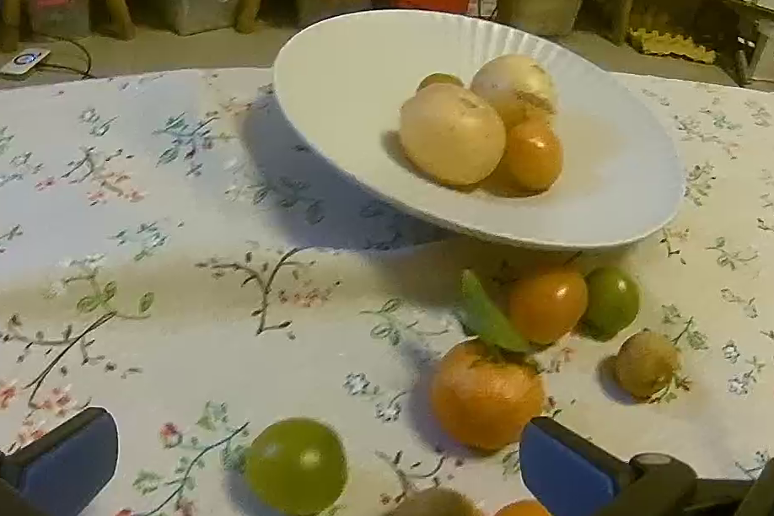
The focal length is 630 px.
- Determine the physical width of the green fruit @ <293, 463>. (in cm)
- Best guess: 3.0 centimeters.
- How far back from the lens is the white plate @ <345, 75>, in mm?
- About 322 millimeters.
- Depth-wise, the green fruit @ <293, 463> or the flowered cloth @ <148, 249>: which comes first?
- The green fruit is closest.
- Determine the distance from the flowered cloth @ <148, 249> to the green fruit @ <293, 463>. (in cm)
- I'd say 10.4 centimeters.
